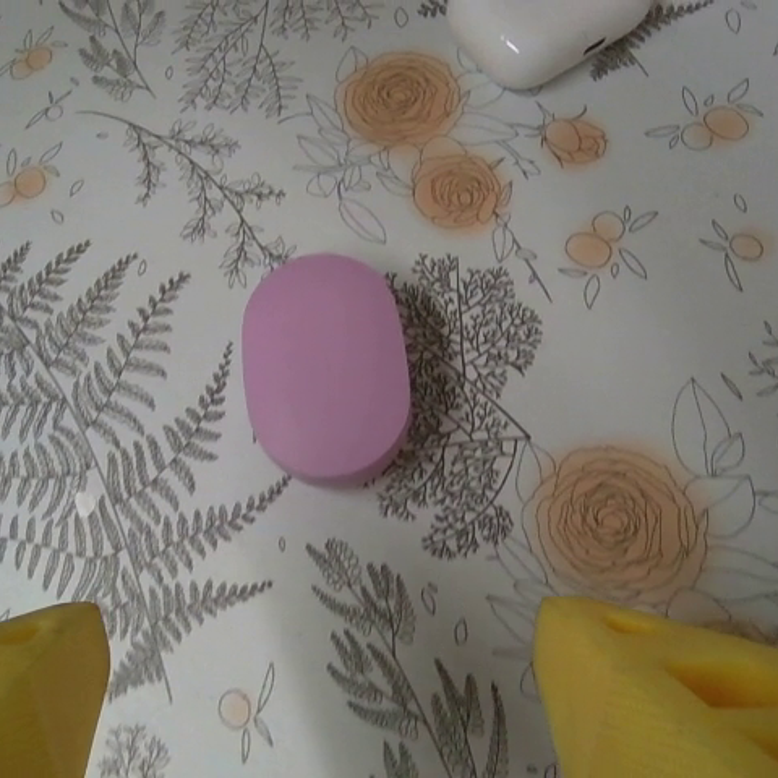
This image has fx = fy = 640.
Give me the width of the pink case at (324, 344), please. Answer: In reality, the pink case at (324, 344) is 1.6 inches wide.
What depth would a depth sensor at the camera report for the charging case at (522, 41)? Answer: The charging case at (522, 41) has a depth from the camera of 7.4 inches.
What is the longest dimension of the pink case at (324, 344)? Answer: The longest measurement of the pink case at (324, 344) is around 2.3 inches.
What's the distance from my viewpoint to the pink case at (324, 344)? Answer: In this image, the depth of the pink case at (324, 344) is roughly 6.1 inches.
